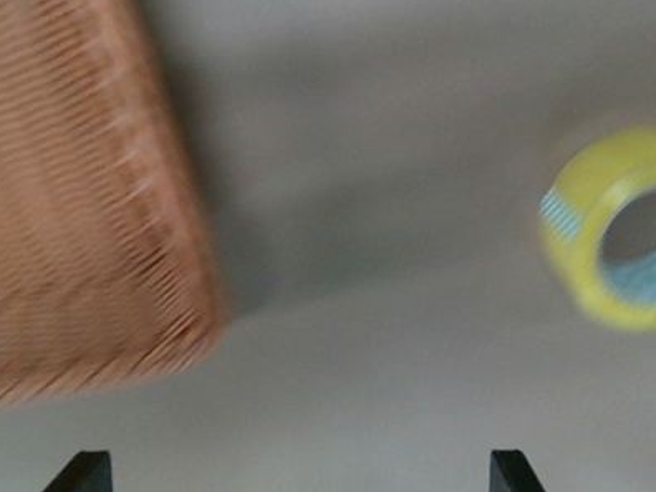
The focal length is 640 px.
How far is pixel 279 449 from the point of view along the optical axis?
466mm

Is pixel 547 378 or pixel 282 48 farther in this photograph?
pixel 547 378

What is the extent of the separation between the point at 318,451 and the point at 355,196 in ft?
0.65

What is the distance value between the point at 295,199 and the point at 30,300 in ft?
0.57

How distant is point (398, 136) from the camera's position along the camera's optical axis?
1.200ft

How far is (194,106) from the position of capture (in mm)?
350

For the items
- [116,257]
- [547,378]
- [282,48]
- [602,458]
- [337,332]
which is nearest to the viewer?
[282,48]

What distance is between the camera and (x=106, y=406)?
1.443ft

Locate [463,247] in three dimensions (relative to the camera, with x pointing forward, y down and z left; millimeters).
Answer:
(401, 1, -85)

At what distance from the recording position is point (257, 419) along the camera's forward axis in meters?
0.45

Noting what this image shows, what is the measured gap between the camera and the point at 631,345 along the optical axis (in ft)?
1.45

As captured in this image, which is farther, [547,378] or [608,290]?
[547,378]

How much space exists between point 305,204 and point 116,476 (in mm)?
251

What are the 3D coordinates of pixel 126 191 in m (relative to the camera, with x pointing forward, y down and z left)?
(0.366, -0.031, 0.114)

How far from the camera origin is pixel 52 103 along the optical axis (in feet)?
1.12

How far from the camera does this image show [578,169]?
14.58 inches

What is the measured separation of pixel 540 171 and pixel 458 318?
0.362ft

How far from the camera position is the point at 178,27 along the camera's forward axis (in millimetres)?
331

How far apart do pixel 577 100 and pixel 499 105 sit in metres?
0.05

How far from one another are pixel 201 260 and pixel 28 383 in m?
0.13

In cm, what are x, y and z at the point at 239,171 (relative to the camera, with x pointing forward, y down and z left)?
(36.9, -4.3, 5.1)

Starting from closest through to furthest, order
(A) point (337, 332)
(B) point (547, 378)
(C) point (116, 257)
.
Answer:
(C) point (116, 257), (A) point (337, 332), (B) point (547, 378)
